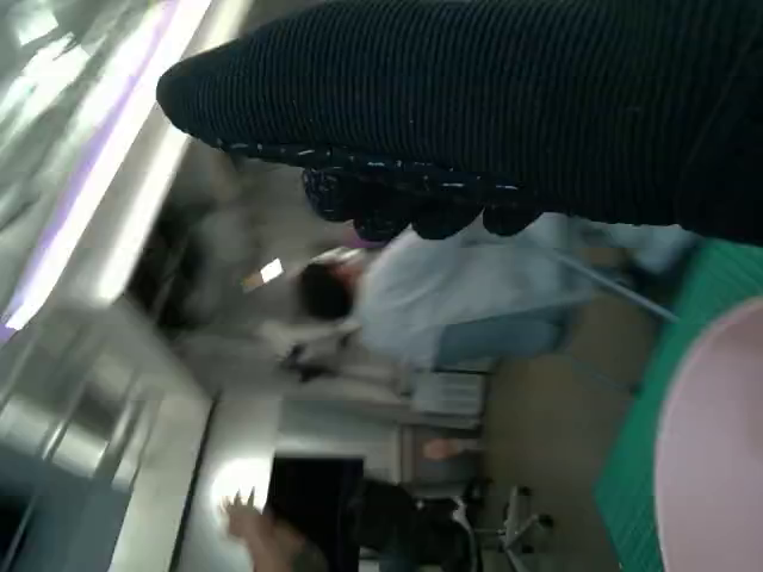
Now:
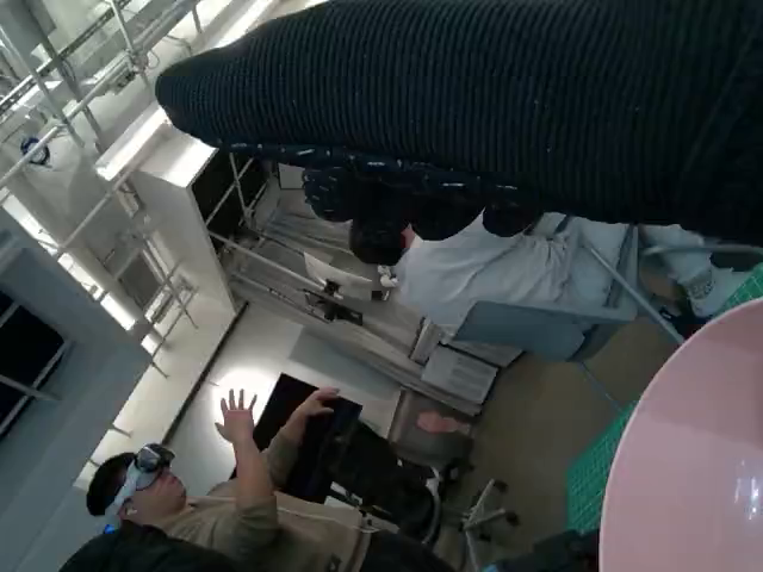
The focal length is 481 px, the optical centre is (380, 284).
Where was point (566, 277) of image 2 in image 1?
[521, 275]
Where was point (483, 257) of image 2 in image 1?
[436, 281]
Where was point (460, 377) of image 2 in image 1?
[450, 395]
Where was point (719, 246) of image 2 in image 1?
hidden
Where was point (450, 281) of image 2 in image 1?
[412, 315]
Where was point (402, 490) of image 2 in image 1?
[431, 532]
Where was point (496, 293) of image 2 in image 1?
[460, 312]
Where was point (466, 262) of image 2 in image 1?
[422, 291]
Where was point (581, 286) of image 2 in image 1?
[537, 280]
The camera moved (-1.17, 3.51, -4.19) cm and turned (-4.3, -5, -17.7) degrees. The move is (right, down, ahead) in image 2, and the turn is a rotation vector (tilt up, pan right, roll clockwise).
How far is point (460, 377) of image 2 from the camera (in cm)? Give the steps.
Match in image 1: (450, 395)
Lens distortion: small
Corrected for the turn = (450, 395) rotated by (4.3, 5, 17.7) degrees = (460, 382)
Disparity in y = 382 - 377 = 5 px, too small to triangulate
Depth by eye ≈ 390.6 cm
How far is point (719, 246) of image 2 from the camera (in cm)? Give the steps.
Match in image 1: hidden, so can't triangulate
Depth by eye ≈ 133.4 cm
